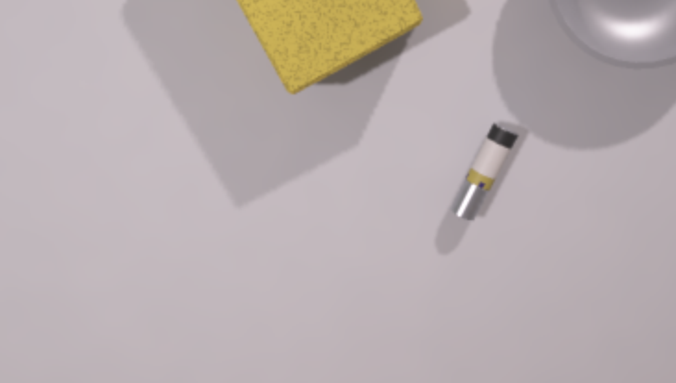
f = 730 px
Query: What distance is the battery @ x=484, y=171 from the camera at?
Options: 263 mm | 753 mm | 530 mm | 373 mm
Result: 373 mm
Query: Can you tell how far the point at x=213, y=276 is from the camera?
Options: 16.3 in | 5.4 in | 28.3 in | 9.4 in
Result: 16.3 in
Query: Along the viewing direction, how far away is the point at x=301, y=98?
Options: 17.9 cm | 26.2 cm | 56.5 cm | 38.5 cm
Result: 38.5 cm
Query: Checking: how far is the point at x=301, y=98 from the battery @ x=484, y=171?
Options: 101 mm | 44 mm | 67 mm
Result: 101 mm
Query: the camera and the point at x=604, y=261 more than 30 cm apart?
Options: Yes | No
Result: Yes
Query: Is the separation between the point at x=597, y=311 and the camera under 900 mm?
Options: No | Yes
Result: Yes
